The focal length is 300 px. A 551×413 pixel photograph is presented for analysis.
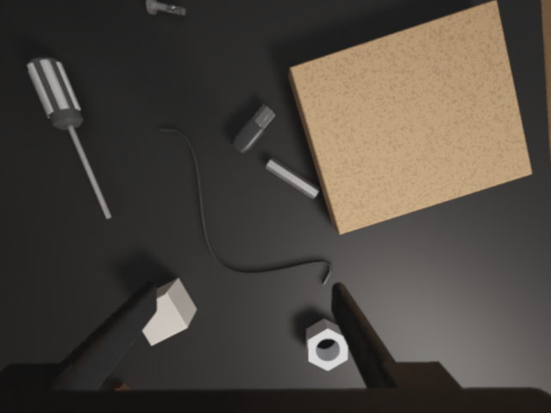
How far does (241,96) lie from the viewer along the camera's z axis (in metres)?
0.237

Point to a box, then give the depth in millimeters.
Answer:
[412,118], 220 millimeters

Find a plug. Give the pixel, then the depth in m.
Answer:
[252,129], 0.229 m

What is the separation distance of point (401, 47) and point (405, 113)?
4.6 cm

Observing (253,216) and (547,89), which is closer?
(253,216)

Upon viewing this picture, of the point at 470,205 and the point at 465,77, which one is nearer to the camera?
the point at 465,77

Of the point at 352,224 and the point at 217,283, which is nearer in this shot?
the point at 352,224

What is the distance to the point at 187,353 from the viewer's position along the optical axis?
10.40 inches

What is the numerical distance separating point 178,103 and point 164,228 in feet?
0.336

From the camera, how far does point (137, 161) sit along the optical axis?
242mm

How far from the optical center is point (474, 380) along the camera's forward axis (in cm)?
27.3

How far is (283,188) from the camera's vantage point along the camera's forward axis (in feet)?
0.811

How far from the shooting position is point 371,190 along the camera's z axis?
226 mm

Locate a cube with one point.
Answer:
(170, 312)

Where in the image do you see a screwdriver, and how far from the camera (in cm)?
(61, 106), 21.6 cm

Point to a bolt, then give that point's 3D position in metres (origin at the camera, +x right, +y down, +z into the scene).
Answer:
[163,7], at (-0.082, -0.146, 0.220)

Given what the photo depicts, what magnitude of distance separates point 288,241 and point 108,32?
21.5 centimetres

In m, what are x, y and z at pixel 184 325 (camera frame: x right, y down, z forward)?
(-0.069, 0.090, 0.227)

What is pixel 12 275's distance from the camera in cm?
25.2

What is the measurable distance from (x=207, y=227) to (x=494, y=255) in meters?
0.246

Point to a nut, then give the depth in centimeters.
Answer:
(329,353), 25.8 centimeters

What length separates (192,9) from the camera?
0.750 ft

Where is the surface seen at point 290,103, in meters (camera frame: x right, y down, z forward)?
(0.012, -0.082, 0.239)
